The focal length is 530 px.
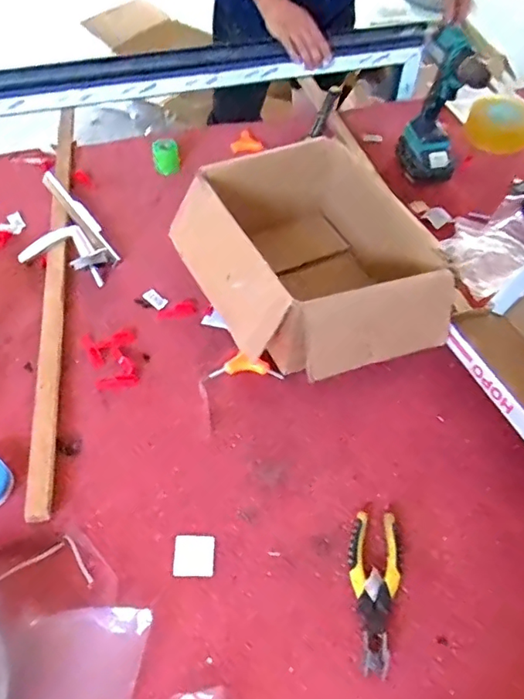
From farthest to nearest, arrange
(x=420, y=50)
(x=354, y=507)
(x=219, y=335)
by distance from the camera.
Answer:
(x=420, y=50) → (x=219, y=335) → (x=354, y=507)

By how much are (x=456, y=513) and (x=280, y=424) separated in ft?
0.82

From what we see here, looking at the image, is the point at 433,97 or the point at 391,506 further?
the point at 433,97

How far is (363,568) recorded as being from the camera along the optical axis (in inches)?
23.59

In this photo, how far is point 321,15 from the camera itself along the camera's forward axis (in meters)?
1.40

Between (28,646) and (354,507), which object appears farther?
(354,507)

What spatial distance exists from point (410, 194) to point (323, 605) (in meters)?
0.80

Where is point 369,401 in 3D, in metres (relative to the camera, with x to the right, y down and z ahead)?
(0.147, 0.071, 0.727)

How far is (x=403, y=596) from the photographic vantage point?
0.60 m

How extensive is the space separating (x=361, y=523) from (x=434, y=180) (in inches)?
26.32

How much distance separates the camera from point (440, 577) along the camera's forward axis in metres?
0.62

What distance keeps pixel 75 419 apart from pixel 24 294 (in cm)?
23.8

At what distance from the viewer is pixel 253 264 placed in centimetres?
68.4

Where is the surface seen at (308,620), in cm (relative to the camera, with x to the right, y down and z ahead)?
(5.1, 29.6, 58.2)

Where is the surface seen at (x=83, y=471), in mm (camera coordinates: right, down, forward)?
(-225, 153, 669)

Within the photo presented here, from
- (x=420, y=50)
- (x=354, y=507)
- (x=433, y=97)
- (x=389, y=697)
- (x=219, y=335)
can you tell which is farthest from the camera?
(x=420, y=50)

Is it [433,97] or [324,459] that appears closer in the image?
[324,459]

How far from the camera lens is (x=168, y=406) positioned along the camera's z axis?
728 millimetres

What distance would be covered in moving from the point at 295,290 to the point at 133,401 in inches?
12.87

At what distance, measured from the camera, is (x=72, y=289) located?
83.2cm

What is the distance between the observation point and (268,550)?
0.62 m

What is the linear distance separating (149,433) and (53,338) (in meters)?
0.20

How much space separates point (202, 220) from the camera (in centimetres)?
75.1
